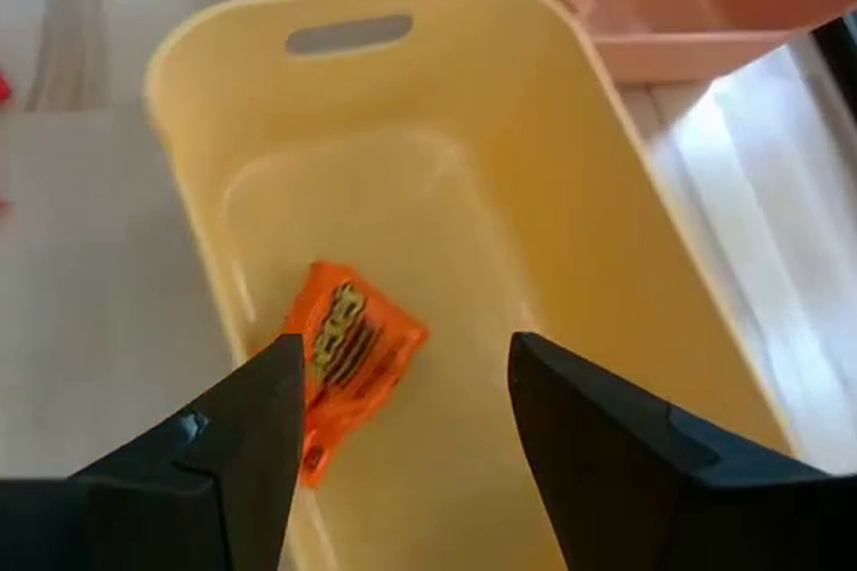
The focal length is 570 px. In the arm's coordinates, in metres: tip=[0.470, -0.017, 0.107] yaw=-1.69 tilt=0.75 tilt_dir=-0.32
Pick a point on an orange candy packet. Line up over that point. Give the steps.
Orange candy packet: pixel (346, 367)
Going straight down, the gripper lands at: (355, 416)
Offset right in the image ≈ -0.002 m
Offset up in the image ≈ 0.018 m
Image right, in the arm's axes = (cos(yaw), sin(yaw)) = (cos(-1.69), sin(-1.69)) = (-0.119, -0.993)
Image up, in the arm's axes = (-sin(yaw), cos(yaw)) = (0.993, -0.119)
Move = offset right × image right + offset up × image up = -0.002 × (-0.119, -0.993) + 0.018 × (0.993, -0.119) = (0.018, 0.000) m
Target = tip + move = (0.470, -0.017) + (0.018, 0.000) = (0.488, -0.017) m
Length of the move = √(0.018² + 0.000²) = 0.018 m
Lined up before moving (within 0.02 m)? 0.018 < 0.02, so yes
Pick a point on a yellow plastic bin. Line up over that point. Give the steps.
Yellow plastic bin: pixel (250, 61)
Going straight down, the gripper lands at: (355, 416)
Offset right in the image ≈ -0.042 m
Offset up in the image ≈ 0.106 m
Image right, in the arm's axes = (cos(yaw), sin(yaw)) = (cos(-1.69), sin(-1.69)) = (-0.119, -0.993)
Image up, in the arm's axes = (-sin(yaw), cos(yaw)) = (0.993, -0.119)
Move = offset right × image right + offset up × image up = -0.042 × (-0.119, -0.993) + 0.106 × (0.993, -0.119) = (0.110, 0.029) m
Target = tip + move = (0.470, -0.017) + (0.110, 0.029) = (0.580, 0.012) m
Length of the move = √(0.110² + 0.029²) = 0.114 m
Lined up before moving (within 0.02 m)? 0.114 ≥ 0.02, so no
